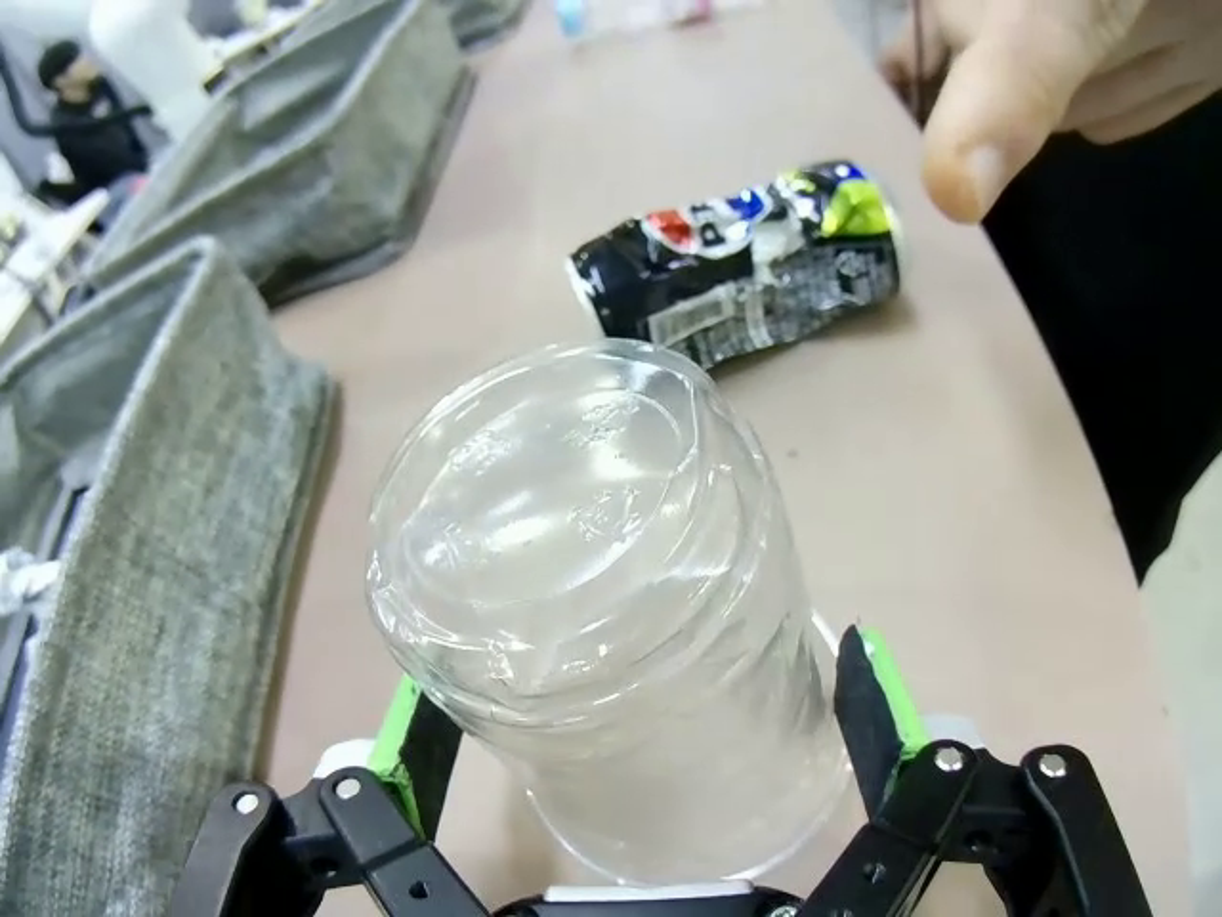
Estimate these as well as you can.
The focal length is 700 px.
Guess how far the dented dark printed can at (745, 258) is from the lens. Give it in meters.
0.21 m
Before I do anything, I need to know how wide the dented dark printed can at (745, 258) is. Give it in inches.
2 in
